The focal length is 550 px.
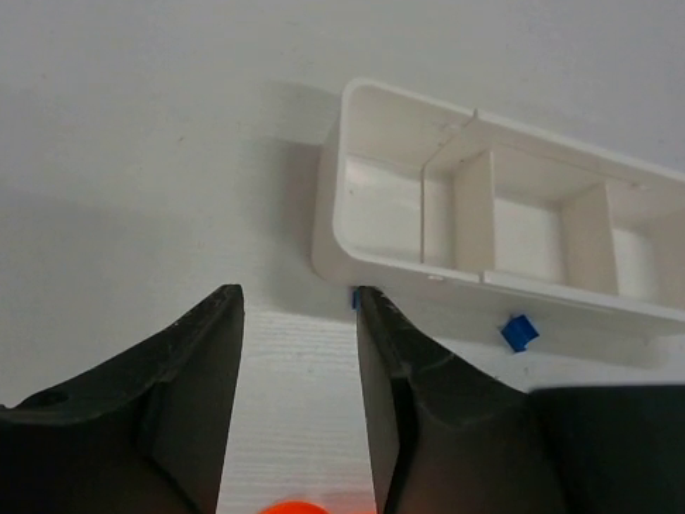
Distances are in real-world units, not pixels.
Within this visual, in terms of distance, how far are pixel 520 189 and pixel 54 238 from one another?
0.276 metres

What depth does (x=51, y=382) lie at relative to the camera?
0.240 metres

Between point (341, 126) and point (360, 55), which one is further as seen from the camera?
point (360, 55)

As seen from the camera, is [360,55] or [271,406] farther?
[360,55]

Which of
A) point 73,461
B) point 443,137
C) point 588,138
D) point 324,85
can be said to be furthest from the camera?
point 588,138

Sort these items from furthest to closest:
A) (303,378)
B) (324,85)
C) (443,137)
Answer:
(324,85)
(443,137)
(303,378)

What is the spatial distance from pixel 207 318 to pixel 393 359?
43 mm

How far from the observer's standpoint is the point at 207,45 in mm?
320

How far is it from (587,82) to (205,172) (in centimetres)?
32.2

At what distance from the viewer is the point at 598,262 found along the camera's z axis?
34.2 cm

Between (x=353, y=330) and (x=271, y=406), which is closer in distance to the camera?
(x=271, y=406)

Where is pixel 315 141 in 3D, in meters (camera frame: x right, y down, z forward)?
(-0.017, -0.069, 0.328)

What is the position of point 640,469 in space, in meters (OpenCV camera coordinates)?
(0.017, 0.012, 0.032)

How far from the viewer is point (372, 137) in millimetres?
315

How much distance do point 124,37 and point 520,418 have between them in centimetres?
32.5

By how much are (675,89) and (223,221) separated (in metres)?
0.426

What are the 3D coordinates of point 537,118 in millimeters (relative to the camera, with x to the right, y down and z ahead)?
(144, -102, 406)

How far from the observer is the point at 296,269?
0.299m

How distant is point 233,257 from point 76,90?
0.121m

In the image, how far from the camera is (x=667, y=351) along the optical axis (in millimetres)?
384

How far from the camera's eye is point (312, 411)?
28.0cm

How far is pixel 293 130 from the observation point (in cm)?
32.5

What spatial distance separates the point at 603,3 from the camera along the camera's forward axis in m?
0.485
